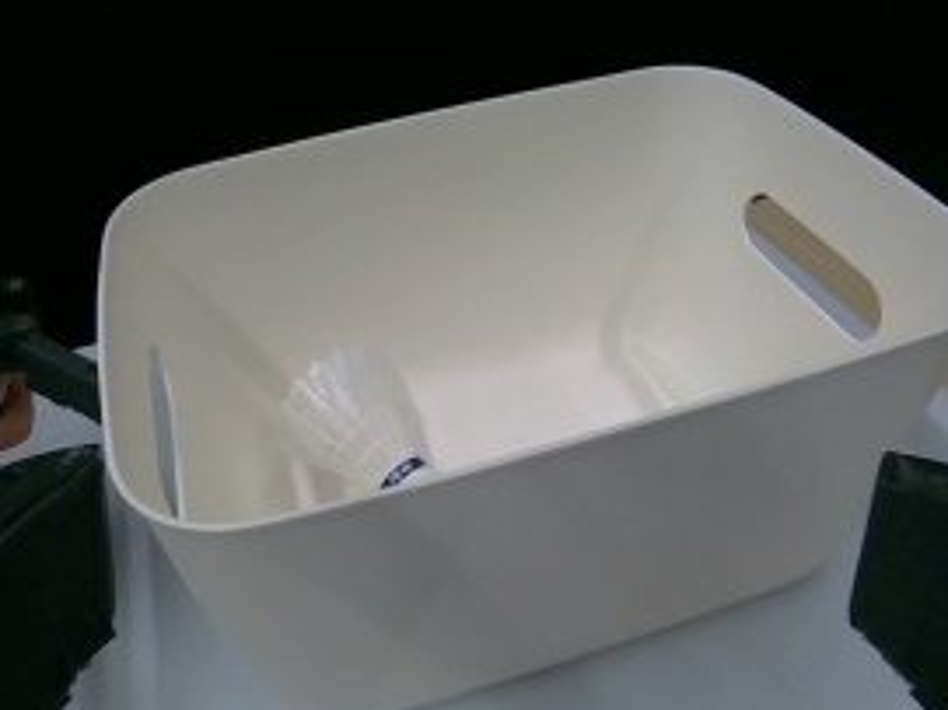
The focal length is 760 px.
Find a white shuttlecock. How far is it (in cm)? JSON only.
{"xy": [341, 417], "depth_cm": 34.8}
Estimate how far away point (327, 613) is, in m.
0.211
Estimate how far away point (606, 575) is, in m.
0.242
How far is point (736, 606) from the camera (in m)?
0.307
